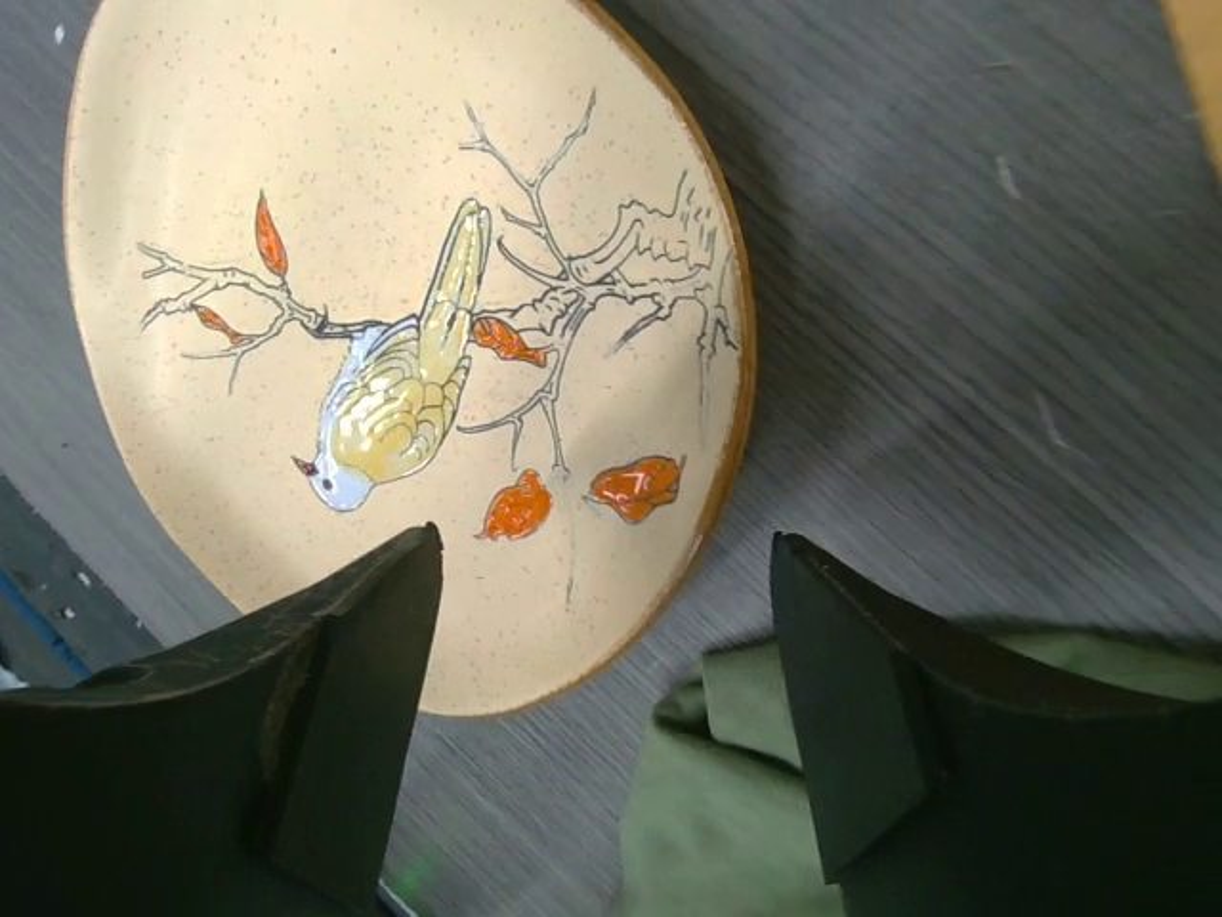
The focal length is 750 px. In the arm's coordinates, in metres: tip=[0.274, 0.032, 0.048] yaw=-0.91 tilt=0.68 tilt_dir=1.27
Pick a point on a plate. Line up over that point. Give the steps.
Plate: pixel (409, 268)
Spot straight below the gripper: (642, 508)
Gap right in the picture ≈ -0.068 m
Gap up in the picture ≈ 0.049 m
Picture right, in the arm's axes = (cos(yaw), sin(yaw)) = (cos(-0.91), sin(-0.91)) = (0.614, -0.790)
Picture up, in the arm's axes = (-sin(yaw), cos(yaw)) = (0.790, 0.614)
Move = gap right × picture right + gap up × picture up = -0.068 × (0.614, -0.790) + 0.049 × (0.790, 0.614) = (-0.003, 0.084) m
Goal = tip + move = (0.274, 0.032) + (-0.003, 0.084) = (0.271, 0.116) m
Length of the move = √((-0.003)² + 0.084²) = 0.084 m
Lined up before moving (within 0.02 m)? 0.084 ≥ 0.02, so no
